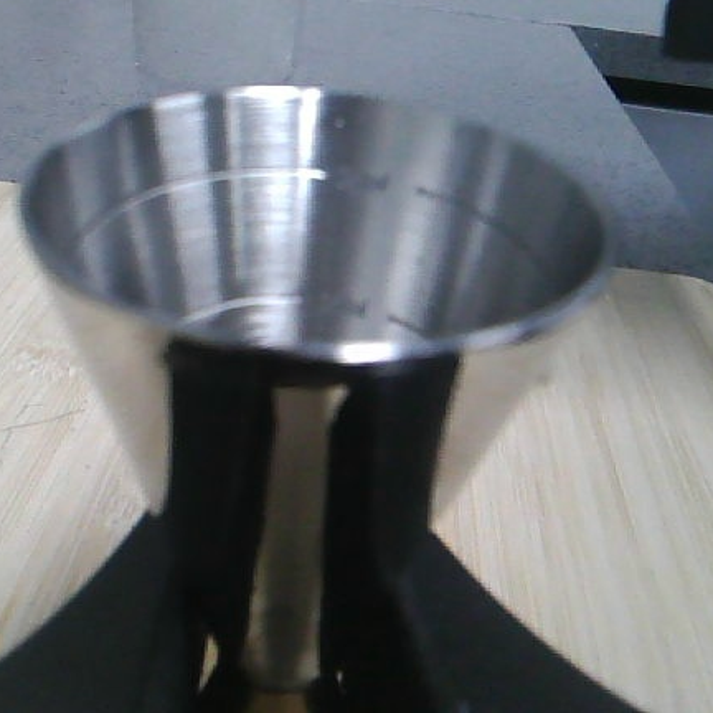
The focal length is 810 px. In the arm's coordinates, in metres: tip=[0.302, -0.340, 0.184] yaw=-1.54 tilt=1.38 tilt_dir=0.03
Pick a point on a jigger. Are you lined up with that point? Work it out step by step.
Jigger: at (316, 291)
Spot straight below the gripper: (278, 515)
Error right in the image ≈ 0.002 m
Error up in the image ≈ -0.008 m, ignoring height (the point only appears above the landing spot because of the viewpoint)
Image right, in the arm's axes = (cos(yaw), sin(yaw)) = (cos(-1.54), sin(-1.54)) = (0.031, -1.000)
Image up, in the arm's axes = (-sin(yaw), cos(yaw)) = (1.000, 0.031)
Move = error right × image right + error up × image up = 0.002 × (0.031, -1.000) + (-0.008) × (1.000, 0.031) = (-0.008, -0.002) m
Goal = tip + move = (0.302, -0.340) + (-0.008, -0.002) = (0.294, -0.342) m
Length of the move = √((-0.008)² + (-0.002)²) = 0.008 m
Lined up (within 0.02 m)? 0.008 < 0.02, so yes
